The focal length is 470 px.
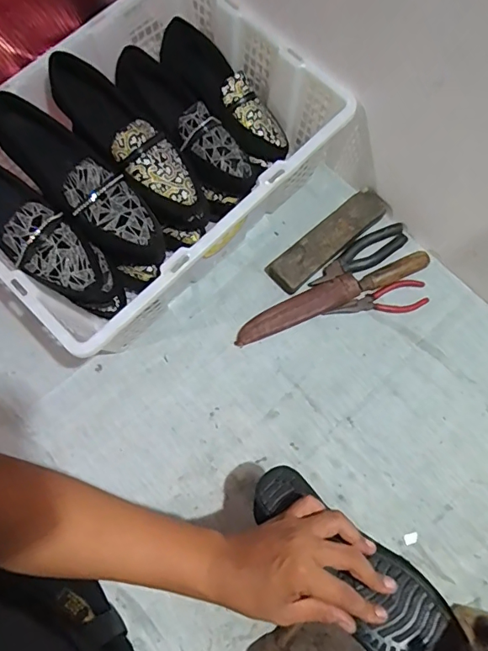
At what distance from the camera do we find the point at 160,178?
60.3 centimetres

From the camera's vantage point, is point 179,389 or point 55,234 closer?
point 55,234

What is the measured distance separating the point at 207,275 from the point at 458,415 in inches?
16.58

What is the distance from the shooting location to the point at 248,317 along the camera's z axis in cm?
71.1

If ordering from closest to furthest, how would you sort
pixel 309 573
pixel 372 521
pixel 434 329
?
pixel 309 573 → pixel 372 521 → pixel 434 329

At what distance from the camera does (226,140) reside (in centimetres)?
66.2

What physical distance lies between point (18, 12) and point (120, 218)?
512 millimetres

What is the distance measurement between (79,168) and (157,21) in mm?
326

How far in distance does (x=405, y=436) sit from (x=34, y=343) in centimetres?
55.2

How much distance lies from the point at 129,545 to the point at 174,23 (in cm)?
71.2

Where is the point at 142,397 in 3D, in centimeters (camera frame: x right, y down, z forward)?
(-14.5, 10.3, 67.6)

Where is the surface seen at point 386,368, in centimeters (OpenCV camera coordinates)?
(20.7, 6.3, 68.7)

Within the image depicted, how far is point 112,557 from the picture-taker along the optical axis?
0.41 metres

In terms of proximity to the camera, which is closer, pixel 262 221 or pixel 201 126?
pixel 201 126

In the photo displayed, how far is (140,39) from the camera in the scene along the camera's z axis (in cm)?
73.2

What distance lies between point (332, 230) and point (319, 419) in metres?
0.28

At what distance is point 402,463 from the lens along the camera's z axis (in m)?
0.66

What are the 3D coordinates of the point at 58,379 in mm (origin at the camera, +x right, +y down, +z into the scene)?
(-267, 78, 681)

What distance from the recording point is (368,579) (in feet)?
1.41

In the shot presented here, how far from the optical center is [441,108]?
64.4 centimetres

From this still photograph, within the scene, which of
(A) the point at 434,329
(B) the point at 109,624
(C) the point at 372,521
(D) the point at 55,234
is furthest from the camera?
(A) the point at 434,329

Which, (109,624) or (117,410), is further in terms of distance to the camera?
(117,410)

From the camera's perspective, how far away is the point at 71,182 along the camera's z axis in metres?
0.56
